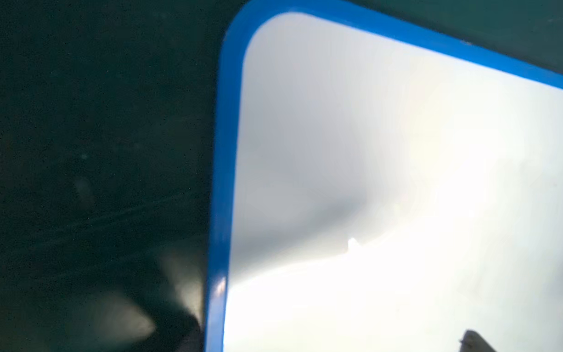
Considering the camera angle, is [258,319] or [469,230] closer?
[258,319]

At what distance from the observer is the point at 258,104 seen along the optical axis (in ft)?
0.283

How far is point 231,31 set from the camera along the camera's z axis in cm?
7.8

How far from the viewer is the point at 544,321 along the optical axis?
0.174 metres

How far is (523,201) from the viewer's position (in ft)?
0.440

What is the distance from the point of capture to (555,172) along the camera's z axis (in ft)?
0.448

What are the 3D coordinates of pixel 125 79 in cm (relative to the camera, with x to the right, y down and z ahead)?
(-3.5, -2.1, 7.6)

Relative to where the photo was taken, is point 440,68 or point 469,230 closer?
point 440,68

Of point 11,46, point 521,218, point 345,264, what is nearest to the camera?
point 11,46

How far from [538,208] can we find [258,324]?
0.145m

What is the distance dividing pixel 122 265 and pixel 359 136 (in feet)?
0.245

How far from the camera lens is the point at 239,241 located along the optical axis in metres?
0.097

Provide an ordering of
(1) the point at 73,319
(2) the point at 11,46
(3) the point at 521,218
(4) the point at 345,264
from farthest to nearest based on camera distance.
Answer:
(3) the point at 521,218
(4) the point at 345,264
(1) the point at 73,319
(2) the point at 11,46

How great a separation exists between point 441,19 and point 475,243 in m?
0.095

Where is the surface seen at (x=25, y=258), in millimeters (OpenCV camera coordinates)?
(-57, 17, 83)

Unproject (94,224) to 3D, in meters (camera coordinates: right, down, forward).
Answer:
(-0.044, 0.011, 0.084)

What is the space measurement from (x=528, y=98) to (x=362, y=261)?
9.8cm

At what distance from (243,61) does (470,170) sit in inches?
3.91

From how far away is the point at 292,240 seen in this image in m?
0.103

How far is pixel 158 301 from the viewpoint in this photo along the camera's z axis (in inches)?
3.76

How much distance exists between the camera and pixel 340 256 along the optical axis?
111 mm

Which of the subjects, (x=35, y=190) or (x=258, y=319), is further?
(x=258, y=319)

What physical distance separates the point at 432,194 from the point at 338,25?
72 millimetres
